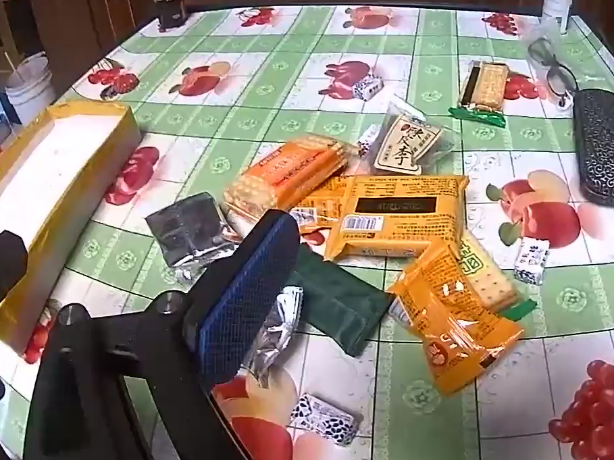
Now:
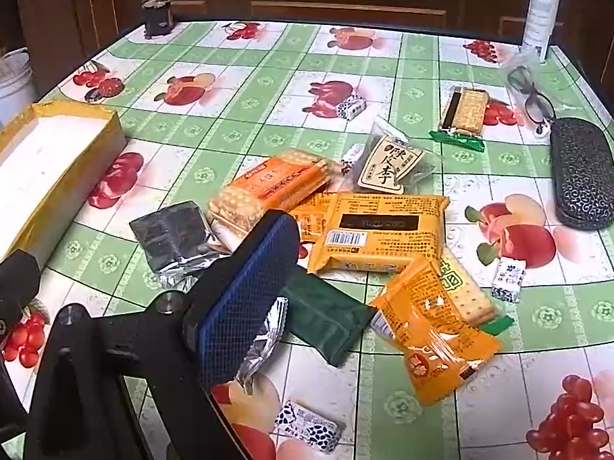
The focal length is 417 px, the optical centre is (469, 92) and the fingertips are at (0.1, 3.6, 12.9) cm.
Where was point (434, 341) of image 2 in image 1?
[452, 328]
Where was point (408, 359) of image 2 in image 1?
[427, 347]
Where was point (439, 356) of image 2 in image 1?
[458, 345]
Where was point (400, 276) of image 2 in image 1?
[418, 261]
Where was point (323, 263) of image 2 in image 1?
[340, 250]
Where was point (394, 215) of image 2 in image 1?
[412, 197]
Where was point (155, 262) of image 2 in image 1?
[170, 256]
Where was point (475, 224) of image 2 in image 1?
[496, 202]
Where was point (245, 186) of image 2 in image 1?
[259, 174]
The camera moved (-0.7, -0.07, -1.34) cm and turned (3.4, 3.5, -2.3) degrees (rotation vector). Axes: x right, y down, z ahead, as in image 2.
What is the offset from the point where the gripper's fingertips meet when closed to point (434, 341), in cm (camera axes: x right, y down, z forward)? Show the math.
Same point in image 1: (452, 328)
Lens distortion: too large to triangulate
Estimated depth: about 21.6 cm
Right of the camera: about -2.1 cm
Down from the camera: about 14.8 cm
From the fingertips = (right, down, depth) - fingertips = (-2.1, 14.8, 21.6) - (0.1, 3.6, 12.9) = (-2.2, 11.2, 8.7) cm
Between the fingers? no
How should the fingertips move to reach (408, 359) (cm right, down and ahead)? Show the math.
Same point in image 1: (427, 347)
Lens distortion: too large to triangulate
Estimated depth: about 21.3 cm
Right of the camera: about -3.7 cm
Down from the camera: about 16.1 cm
From the fingertips = (right, down, depth) - fingertips = (-3.7, 16.1, 21.3) - (0.1, 3.6, 12.9) = (-3.8, 12.5, 8.4) cm
Between the fingers? no
